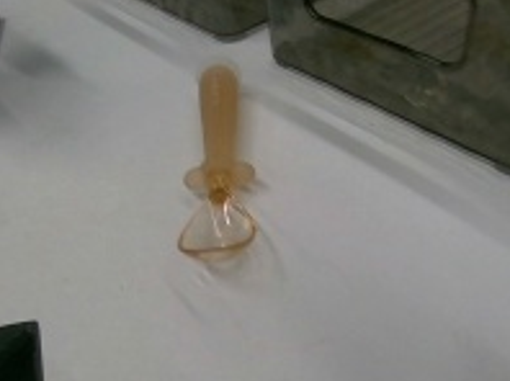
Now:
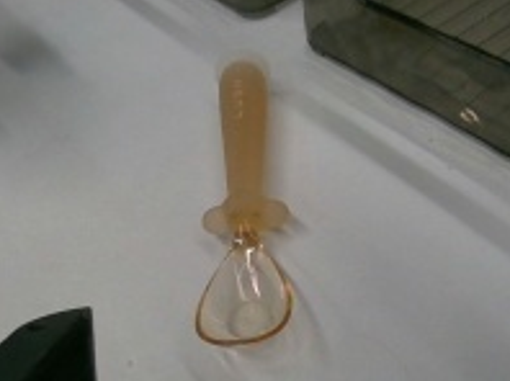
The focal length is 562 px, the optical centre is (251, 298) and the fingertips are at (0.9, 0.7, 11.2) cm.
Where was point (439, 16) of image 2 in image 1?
[374, 28]
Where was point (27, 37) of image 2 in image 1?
[36, 51]
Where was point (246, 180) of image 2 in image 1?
[220, 147]
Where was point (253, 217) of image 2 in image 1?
[226, 175]
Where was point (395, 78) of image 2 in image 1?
[343, 79]
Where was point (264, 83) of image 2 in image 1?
[236, 82]
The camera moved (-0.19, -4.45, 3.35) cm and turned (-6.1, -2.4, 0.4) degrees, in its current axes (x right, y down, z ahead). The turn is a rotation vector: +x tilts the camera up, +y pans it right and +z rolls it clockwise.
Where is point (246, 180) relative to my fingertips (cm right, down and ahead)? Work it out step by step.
In image 1: (220, 147)
Lens distortion: small
With the camera's turn undone = (220, 147) rotated by (6.1, 2.4, -0.4) degrees = (242, 81)
Parallax in y = 81 - 180 = -99 px
Pixels from centre = 81 - 298 = -217 px
Depth = (focal length × move down - pixels from centre × move ahead) / parallax = (562 × (-4.45) - (-217) × 3.35) / (-99) = (-2500.9 - (-726.95)) / (-99) = -1773.95 / (-99) = 17.9 cm
Right of the camera = (x - centre x) × depth / focal length = (246 - 251) × 17.9 / 562 = -0.2 cm
Down from the camera = (y - centre y) × depth / focal length = (180 - 298) × 17.9 / 562 = -3.8 cm
From the fingertips = (right, down, depth) - fingertips = (-0.2, -3.8, 17.9) - (0.9, 0.7, 11.2) = (-1.1, -4.5, 6.7) cm
Between the fingers? no
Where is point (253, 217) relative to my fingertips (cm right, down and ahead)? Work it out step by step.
In image 1: (226, 175)
Lens distortion: small
With the camera's turn undone = (226, 175) rotated by (6.1, 2.4, -0.4) degrees = (248, 111)
Parallax in y = 111 - 217 = -106 px
Pixels from centre = 111 - 298 = -187 px
Depth = (focal length × move down - pixels from centre × move ahead) / parallax = (562 × (-4.45) - (-187) × 3.35) / (-106) = (-2500.9 - (-626.45)) / (-106) = -1874.45 / (-106) = 17.7 cm
Right of the camera = (x - centre x) × depth / focal length = (253 - 251) × 17.7 / 562 = 0.1 cm
Down from the camera = (y - centre y) × depth / focal length = (217 - 298) × 17.7 / 562 = -2.6 cm
From the fingertips = (right, down, depth) - fingertips = (0.1, -2.6, 17.7) - (0.9, 0.7, 11.2) = (-0.8, -3.3, 6.5) cm
Between the fingers? no
